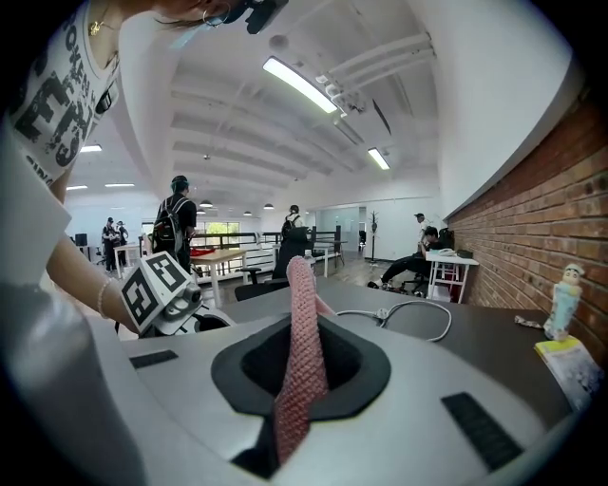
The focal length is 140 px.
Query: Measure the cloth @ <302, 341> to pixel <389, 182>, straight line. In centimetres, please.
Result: 573.9 centimetres.
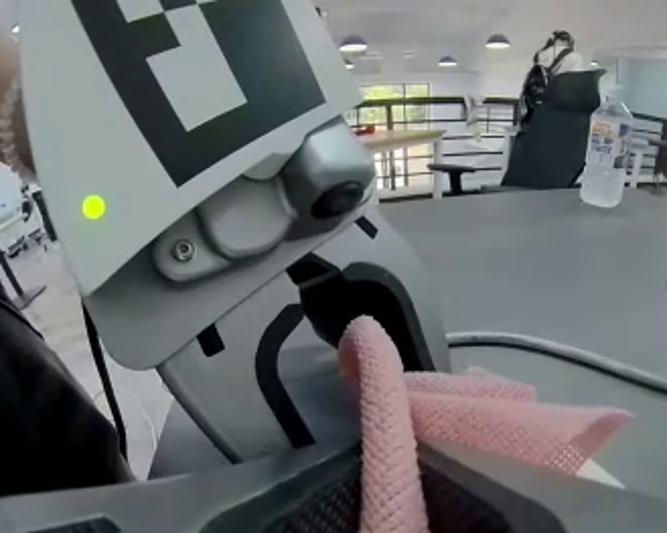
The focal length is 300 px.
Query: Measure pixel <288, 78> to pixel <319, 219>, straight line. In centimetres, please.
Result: 4.4 centimetres.
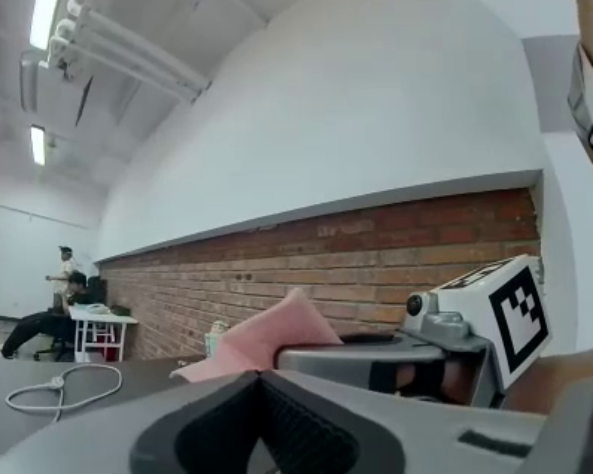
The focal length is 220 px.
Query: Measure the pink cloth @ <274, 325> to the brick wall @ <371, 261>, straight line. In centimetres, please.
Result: 69.7 centimetres.
